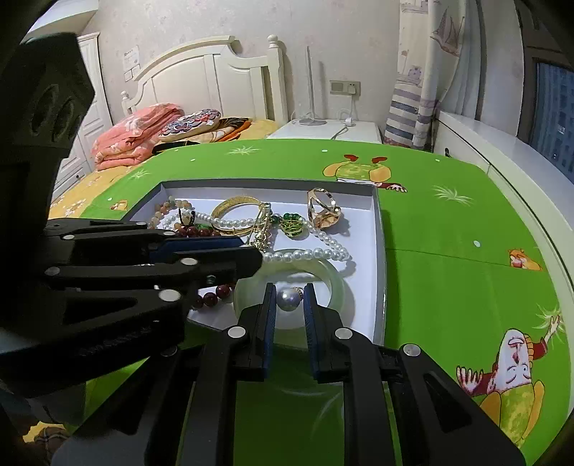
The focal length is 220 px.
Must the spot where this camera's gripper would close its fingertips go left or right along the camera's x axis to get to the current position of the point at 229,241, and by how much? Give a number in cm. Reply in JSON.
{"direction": "left", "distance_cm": 3.8}

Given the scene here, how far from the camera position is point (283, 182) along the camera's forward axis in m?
0.238

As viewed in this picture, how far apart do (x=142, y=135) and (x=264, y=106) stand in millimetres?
792

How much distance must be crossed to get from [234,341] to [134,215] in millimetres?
259

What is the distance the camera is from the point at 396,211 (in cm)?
22.7

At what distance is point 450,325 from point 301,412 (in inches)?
4.82

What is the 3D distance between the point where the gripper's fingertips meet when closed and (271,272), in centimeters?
4.3

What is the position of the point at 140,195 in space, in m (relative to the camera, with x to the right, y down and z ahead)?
(-0.269, -0.075, 0.331)

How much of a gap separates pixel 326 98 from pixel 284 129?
0.343m

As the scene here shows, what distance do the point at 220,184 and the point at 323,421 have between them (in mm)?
262

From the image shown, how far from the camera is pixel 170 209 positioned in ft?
0.890

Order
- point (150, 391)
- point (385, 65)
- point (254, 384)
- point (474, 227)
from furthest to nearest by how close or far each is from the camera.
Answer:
point (385, 65), point (474, 227), point (254, 384), point (150, 391)

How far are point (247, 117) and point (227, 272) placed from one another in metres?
1.427

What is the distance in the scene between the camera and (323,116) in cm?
116.5

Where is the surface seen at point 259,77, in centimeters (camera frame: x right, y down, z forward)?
(-17.5, -94.7, 105.4)

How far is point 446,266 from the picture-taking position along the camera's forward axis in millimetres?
163

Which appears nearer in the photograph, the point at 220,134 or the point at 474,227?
the point at 474,227

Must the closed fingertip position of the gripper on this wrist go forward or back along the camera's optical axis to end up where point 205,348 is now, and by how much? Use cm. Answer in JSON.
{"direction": "back", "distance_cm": 6.2}

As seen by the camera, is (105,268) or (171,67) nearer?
(105,268)

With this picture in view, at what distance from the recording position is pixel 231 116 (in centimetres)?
129.0

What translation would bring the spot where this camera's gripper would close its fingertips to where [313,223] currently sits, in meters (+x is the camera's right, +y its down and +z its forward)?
(0.023, -0.049, 0.079)

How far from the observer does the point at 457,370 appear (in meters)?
0.098

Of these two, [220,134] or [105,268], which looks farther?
[220,134]

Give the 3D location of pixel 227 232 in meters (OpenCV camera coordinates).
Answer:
(-0.060, -0.005, 0.213)

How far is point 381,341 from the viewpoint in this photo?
0.331 ft

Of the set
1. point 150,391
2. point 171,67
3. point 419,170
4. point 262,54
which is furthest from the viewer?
point 171,67

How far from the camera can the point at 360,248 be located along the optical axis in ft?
0.622
